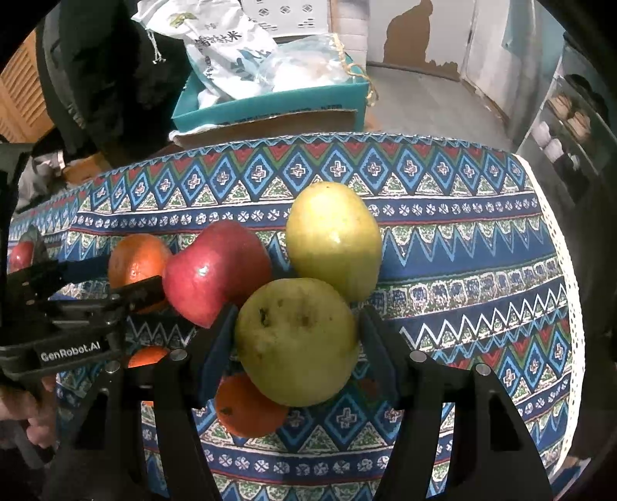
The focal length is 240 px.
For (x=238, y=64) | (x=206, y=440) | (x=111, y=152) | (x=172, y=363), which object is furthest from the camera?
(x=111, y=152)

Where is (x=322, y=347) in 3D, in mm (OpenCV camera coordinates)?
(10, 40, 91)

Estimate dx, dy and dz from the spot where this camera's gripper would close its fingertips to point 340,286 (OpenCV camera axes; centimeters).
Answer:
(2.4, -1.4, 1.0)

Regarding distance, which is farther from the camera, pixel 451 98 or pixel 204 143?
pixel 451 98

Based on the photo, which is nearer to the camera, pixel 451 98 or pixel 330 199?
pixel 330 199

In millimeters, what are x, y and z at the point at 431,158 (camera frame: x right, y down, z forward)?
(133, -90, 199)

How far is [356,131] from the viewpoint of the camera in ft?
1.379

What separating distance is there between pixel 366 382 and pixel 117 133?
2.233 ft

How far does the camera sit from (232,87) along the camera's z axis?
36.4 cm

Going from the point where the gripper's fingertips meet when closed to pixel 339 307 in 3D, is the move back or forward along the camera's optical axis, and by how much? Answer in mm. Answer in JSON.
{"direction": "back", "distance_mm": 26}

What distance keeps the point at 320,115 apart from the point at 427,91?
3.589 feet

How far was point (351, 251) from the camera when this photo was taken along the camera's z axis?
13.2 cm

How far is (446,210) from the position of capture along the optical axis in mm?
190

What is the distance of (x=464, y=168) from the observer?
19.5 cm

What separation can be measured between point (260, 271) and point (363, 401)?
4.61 inches

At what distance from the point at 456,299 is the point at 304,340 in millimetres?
144

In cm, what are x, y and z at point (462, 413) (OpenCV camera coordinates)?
(5.5, 5.5, 5.0)

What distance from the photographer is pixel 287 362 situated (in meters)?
0.088

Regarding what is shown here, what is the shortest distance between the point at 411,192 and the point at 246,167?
157 millimetres

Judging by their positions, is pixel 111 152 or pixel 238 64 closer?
pixel 238 64

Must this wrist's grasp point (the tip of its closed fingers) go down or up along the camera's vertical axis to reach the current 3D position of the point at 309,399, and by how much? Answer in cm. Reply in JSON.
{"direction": "down", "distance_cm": 3.2}

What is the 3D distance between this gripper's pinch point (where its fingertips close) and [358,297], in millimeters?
42

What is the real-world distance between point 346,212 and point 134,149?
820 mm

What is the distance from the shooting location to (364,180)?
205 millimetres

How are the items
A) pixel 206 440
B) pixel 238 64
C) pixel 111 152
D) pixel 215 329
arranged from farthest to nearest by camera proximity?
pixel 111 152, pixel 238 64, pixel 206 440, pixel 215 329

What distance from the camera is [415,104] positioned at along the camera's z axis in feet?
2.932

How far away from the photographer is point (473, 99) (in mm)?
942
